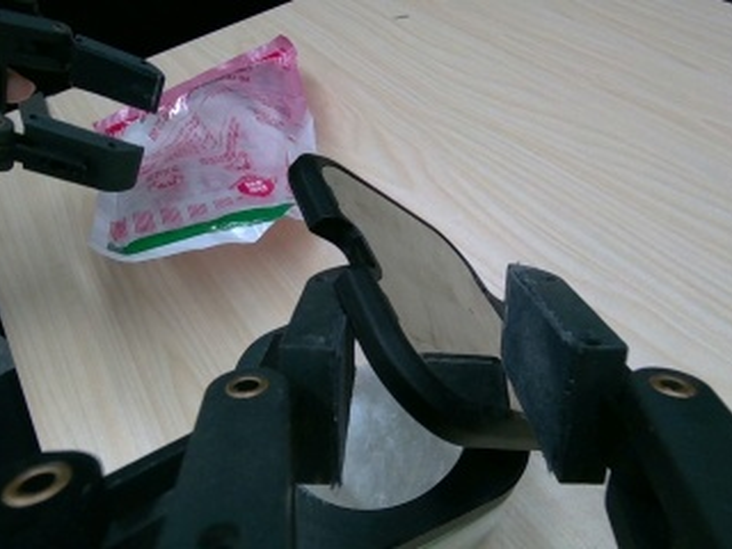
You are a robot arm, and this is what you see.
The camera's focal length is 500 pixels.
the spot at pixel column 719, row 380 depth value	8.5 inches
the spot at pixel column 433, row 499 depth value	4.9 inches
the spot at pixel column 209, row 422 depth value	2.5 inches
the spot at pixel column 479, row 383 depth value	4.0 inches
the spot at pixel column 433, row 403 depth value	3.3 inches
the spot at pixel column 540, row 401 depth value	3.3 inches
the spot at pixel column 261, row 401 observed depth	2.6 inches
